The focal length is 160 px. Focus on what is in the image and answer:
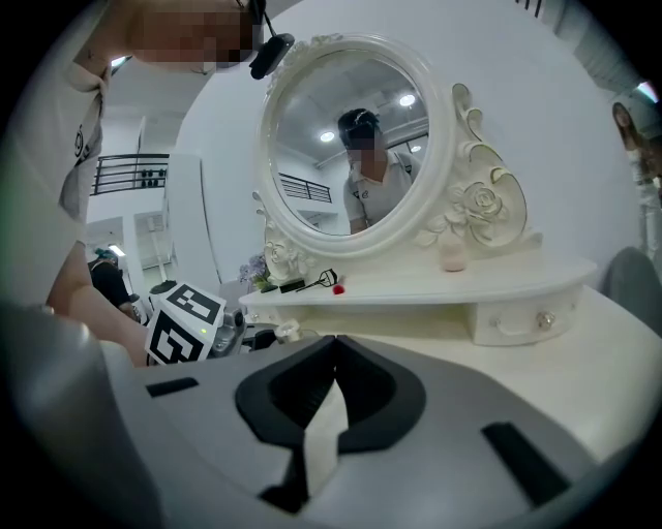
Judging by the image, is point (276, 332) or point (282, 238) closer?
point (276, 332)

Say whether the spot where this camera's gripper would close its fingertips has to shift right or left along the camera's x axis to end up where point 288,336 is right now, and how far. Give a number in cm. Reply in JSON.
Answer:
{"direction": "left", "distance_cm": 4.4}

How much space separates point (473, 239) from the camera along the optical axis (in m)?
0.207

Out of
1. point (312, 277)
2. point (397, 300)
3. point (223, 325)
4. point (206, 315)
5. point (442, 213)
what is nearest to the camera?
point (206, 315)

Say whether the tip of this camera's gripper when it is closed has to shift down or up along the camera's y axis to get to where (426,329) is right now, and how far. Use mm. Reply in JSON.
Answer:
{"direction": "down", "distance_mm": 60}

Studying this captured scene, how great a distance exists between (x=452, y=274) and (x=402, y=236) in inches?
4.24

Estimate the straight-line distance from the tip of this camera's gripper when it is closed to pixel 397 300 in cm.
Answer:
12.9

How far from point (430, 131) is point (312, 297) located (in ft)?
1.264

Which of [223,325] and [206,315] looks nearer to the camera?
[206,315]

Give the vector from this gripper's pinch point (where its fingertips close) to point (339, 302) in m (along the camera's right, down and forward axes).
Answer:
(0.019, 0.012, 0.142)

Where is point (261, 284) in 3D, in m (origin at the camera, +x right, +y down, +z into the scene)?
(-0.258, 0.080, 0.532)

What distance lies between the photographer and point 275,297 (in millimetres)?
377

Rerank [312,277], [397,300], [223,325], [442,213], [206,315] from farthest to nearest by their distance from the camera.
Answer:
[312,277] > [442,213] > [397,300] > [223,325] > [206,315]

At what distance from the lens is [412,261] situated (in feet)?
0.921

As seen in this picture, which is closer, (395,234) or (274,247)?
(395,234)

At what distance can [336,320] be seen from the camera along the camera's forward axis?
1.184ft

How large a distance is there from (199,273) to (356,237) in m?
1.105

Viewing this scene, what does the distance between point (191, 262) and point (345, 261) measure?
42.47 inches

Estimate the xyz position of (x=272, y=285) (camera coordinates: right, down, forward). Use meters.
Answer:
(-0.192, 0.074, 0.477)

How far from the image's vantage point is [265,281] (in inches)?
21.04

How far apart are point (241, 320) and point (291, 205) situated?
0.361 meters

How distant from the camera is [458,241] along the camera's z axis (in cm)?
20.4

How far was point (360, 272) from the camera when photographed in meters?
0.342

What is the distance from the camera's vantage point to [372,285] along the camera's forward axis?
269mm

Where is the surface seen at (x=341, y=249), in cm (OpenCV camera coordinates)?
(2.0, -2.9, 34.2)

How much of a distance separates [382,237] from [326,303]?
161 millimetres

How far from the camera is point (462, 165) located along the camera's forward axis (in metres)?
0.189
